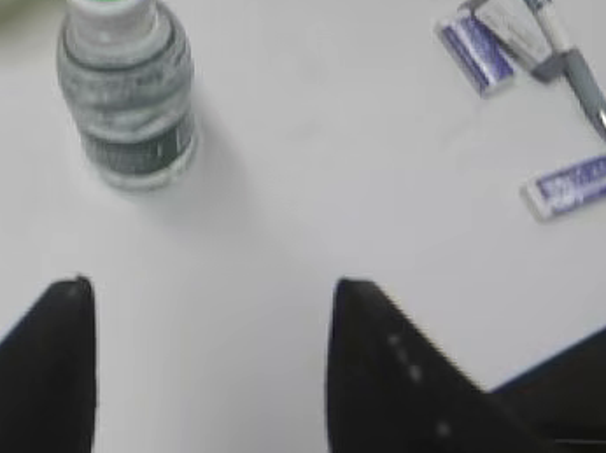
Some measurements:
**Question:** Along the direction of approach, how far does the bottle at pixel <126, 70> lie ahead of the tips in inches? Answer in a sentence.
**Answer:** Measured along the approach axis, the fingertips are short of the bottle at pixel <126, 70> by 8.7 inches.

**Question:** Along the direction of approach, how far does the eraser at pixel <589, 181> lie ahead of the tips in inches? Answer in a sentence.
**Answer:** Measured along the approach axis, the fingertips are short of the eraser at pixel <589, 181> by 11.7 inches.

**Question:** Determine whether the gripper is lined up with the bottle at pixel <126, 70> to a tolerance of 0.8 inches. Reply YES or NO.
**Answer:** NO

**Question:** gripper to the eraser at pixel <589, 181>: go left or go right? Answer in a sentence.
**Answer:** In the photo, the eraser at pixel <589, 181> is found to the right of the gripper.

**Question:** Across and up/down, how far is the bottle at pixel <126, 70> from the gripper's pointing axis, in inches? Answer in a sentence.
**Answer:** In the end effector's frame, pointing the fingers straight at the bottle at pixel <126, 70> calls for a shift of 1.2 inches to the left and 1.2 inches down.

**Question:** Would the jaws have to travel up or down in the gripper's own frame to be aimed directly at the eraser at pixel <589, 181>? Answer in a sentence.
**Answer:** In gripper coordinates, pointing straight at the eraser at pixel <589, 181> requires the gripper to move down.

